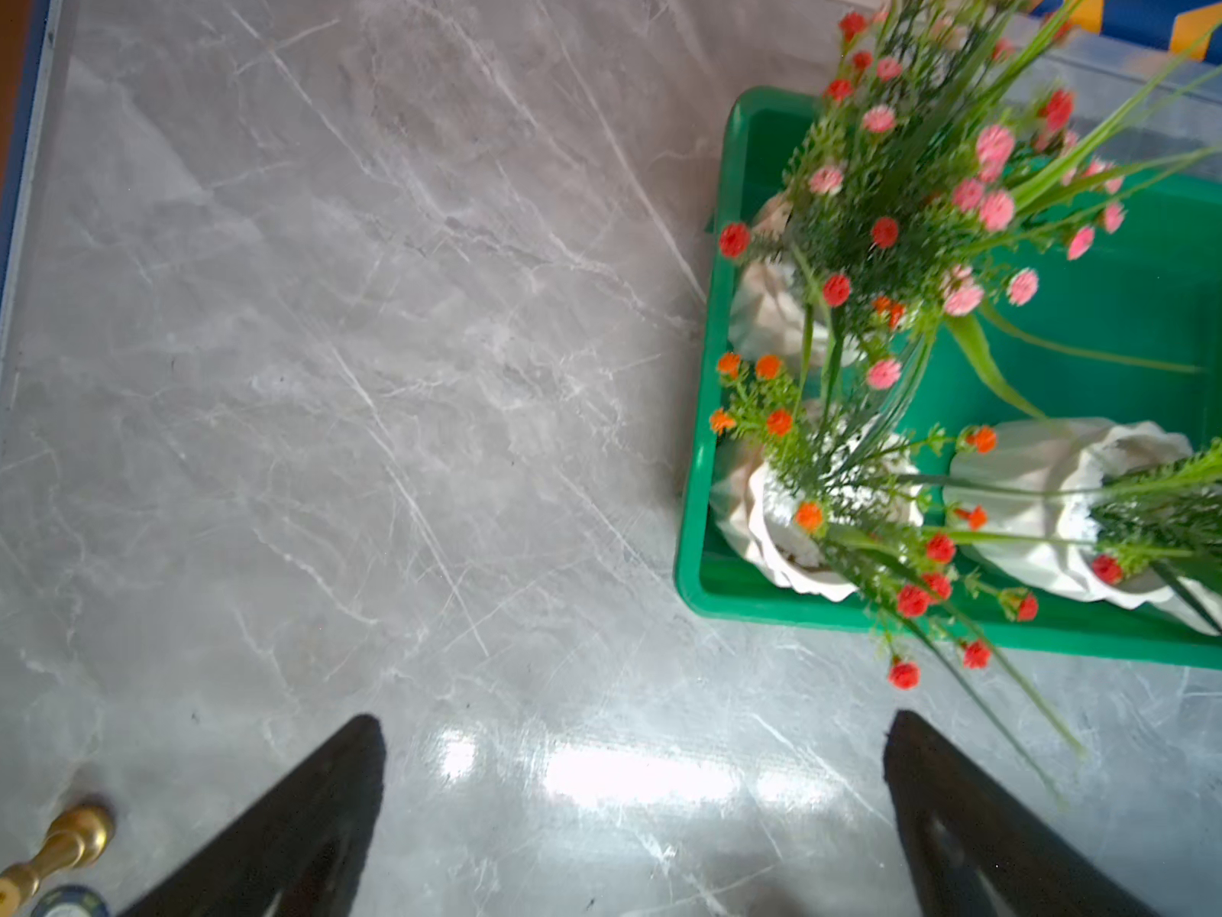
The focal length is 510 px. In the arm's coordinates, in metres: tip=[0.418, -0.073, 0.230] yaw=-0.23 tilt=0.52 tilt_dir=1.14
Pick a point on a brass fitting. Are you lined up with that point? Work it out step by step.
Brass fitting: at (48, 856)
Where the gripper would land: (598, 556)
Error right in the image ~ -0.274 m
Error up in the image ~ -0.131 m
Image right, in the arm's axes = (cos(yaw), sin(yaw)) = (cos(-0.23), sin(-0.23)) = (0.974, -0.228)
Image up, in the arm's axes = (-sin(yaw), cos(yaw)) = (0.228, 0.974)
Move = error right * image right + error up * image up = -0.274 * (0.974, -0.228) + (-0.131) * (0.228, 0.974) = (-0.297, -0.065) m
New position = tip + move = (0.418, -0.073) + (-0.297, -0.065) = (0.121, -0.138) m
Length of the move = sqrt((-0.297)**2 + (-0.065)**2) = 0.304 m
Lined up (within 0.02 m)? 0.304 >= 0.02, so no
